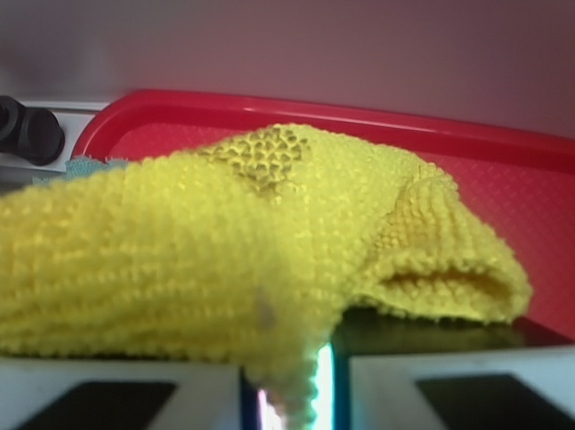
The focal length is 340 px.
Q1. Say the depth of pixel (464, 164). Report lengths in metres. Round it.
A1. about 0.24 metres

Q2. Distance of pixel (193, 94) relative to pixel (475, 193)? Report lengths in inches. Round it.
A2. about 9 inches

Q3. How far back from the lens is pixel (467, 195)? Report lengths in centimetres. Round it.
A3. about 23 centimetres

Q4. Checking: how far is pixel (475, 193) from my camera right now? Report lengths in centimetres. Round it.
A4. about 23 centimetres

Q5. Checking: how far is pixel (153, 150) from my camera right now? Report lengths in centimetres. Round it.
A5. about 26 centimetres

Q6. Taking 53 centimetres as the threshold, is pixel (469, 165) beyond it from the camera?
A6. no

